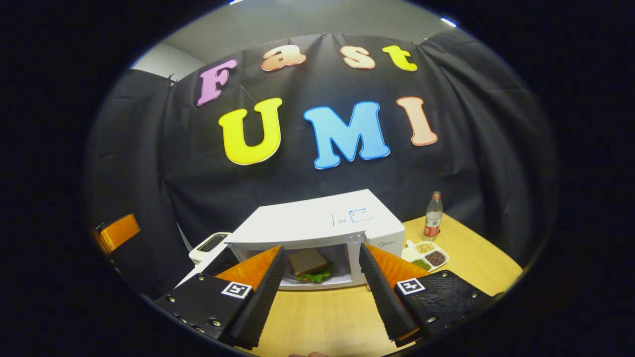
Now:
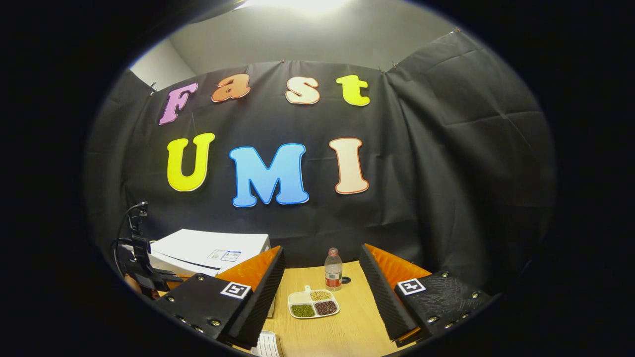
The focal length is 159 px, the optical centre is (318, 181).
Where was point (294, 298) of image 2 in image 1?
[405, 254]
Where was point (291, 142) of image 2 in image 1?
[364, 100]
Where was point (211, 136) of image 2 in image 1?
[277, 100]
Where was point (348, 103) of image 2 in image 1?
[400, 69]
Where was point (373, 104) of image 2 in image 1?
[420, 70]
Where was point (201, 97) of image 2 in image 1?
[245, 70]
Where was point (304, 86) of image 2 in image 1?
[357, 53]
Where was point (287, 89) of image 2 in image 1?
[344, 56]
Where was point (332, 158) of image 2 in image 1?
[402, 115]
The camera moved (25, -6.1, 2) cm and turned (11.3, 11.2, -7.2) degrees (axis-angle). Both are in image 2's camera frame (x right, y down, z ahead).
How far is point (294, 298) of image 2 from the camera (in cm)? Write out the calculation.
In image 1: (405, 254)
Lens distortion: too large to triangulate
Estimated depth: about 39.8 cm
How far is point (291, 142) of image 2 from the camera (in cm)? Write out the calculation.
In image 1: (364, 100)
Lens distortion: too large to triangulate
Estimated depth: about 71.1 cm
